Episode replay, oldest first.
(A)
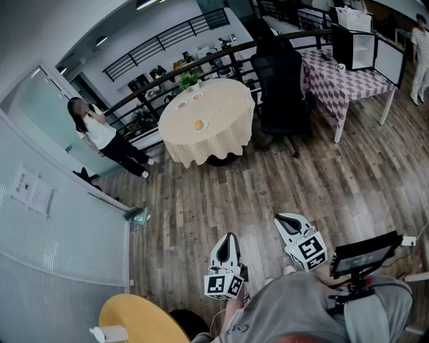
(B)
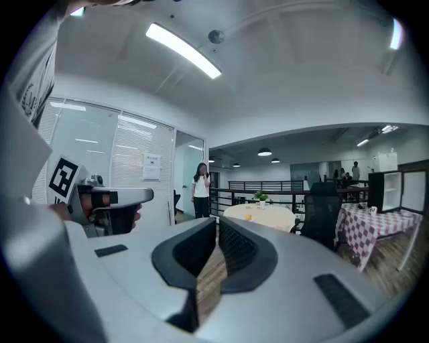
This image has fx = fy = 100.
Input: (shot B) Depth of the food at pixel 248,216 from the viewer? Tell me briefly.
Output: Approximately 1.12 metres.
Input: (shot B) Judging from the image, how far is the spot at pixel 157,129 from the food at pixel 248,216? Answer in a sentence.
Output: My estimate is 2.19 metres.
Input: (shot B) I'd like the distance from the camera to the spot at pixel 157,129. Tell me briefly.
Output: Roughly 1.77 metres.
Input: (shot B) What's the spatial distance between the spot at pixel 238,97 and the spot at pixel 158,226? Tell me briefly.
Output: Straight line: 3.63 metres.
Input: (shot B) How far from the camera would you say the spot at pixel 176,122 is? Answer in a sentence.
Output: The camera is 2.16 metres from the spot at pixel 176,122.
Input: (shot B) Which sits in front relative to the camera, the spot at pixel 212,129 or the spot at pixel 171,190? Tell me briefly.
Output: The spot at pixel 171,190.
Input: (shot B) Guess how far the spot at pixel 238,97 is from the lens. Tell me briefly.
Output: About 2.44 metres.
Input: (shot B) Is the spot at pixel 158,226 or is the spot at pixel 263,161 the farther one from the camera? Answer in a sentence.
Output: The spot at pixel 263,161 is the farther one.
